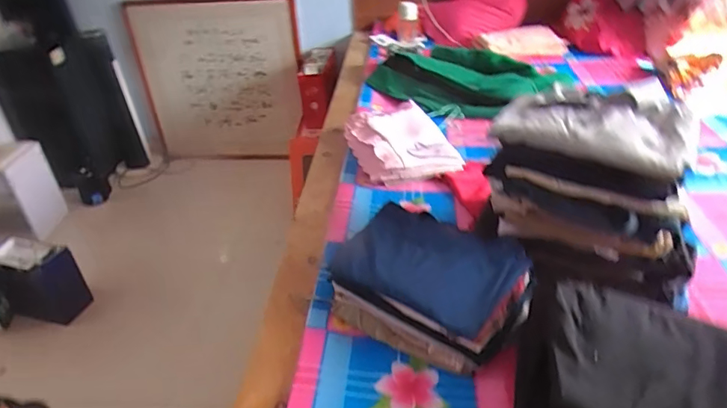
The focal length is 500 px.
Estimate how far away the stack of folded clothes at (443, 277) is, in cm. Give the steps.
Opposite edges: (347, 239), (506, 342)
Real span ≈ 34.0 cm
Span in the image = √((506 - 347)² + (342 - 239)²) = 189 px
Distance = focal length · real span / span in the image = 500 · 34.0 / 189 = 89.9 cm
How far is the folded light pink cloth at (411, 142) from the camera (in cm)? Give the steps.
Opposite edges: (345, 125), (464, 164)
Real span ≈ 34.2 cm
Span in the image = √((464 - 345)² + (164 - 125)²) = 125 px
Distance = focal length · real span / span in the image = 500 · 34.2 / 125 = 136.8 cm
